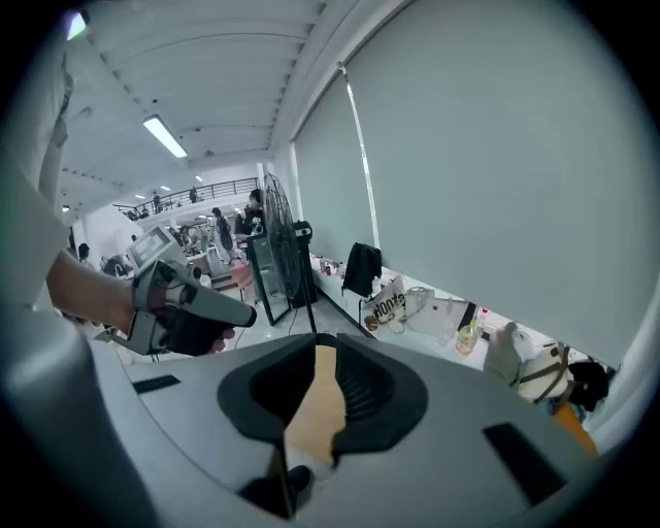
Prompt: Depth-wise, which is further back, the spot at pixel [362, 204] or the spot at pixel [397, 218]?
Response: I'd go with the spot at pixel [362, 204].

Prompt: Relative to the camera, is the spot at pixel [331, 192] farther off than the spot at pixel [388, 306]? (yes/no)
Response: Yes.

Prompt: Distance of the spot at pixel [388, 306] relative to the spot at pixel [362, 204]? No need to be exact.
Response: It's about 0.9 m.

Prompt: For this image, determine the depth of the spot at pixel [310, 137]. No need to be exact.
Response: Roughly 1.9 m from the viewpoint.

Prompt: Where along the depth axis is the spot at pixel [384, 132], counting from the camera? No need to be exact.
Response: That's 0.9 m.

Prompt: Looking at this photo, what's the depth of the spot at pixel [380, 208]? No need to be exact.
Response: Somewhere near 1.2 m.

